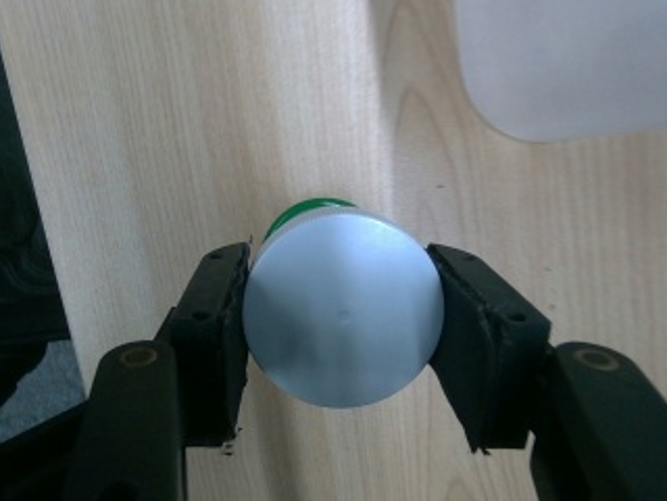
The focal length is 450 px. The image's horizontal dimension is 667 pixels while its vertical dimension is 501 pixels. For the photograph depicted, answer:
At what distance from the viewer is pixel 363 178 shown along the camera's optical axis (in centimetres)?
15.9

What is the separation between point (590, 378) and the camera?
66mm

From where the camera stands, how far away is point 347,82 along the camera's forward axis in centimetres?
15.4

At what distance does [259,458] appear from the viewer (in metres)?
0.171

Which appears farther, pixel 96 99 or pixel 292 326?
pixel 96 99

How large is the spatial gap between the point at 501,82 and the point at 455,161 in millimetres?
30

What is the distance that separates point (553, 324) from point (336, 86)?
117mm

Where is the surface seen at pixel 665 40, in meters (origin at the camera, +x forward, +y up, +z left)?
(0.161, 0.071, -0.111)

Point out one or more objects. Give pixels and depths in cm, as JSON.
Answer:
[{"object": "round white bottle", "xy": [340, 305], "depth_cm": 8.5}]

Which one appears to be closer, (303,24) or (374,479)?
(303,24)

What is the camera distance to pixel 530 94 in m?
0.159

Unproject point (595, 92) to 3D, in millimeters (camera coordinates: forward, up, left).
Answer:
(161, 54, -89)

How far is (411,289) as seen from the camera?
87mm

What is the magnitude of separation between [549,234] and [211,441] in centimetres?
14.0

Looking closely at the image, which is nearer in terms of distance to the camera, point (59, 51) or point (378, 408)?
point (59, 51)

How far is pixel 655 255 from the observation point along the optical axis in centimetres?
17.3

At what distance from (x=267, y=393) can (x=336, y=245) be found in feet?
0.338

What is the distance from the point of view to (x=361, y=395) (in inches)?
3.44
